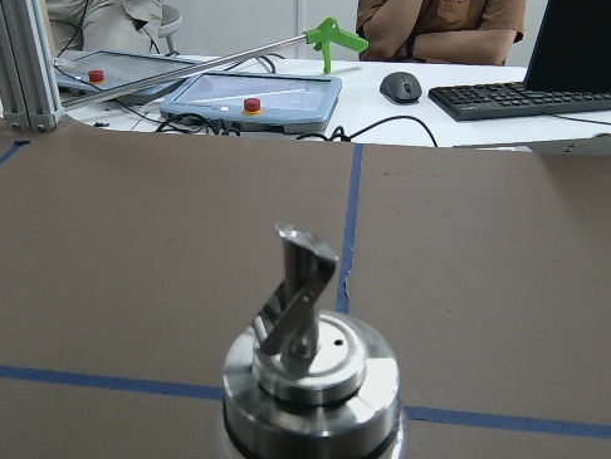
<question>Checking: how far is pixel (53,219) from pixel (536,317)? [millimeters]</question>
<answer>430 millimeters</answer>
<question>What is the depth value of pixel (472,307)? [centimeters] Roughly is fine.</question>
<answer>45 centimeters</answer>
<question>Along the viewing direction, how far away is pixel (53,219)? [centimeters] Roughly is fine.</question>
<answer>54 centimeters</answer>
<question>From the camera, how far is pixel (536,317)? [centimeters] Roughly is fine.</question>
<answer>44 centimeters</answer>
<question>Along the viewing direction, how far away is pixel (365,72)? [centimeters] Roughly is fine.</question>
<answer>126 centimeters</answer>
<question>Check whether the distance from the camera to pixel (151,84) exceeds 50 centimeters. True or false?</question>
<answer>true</answer>
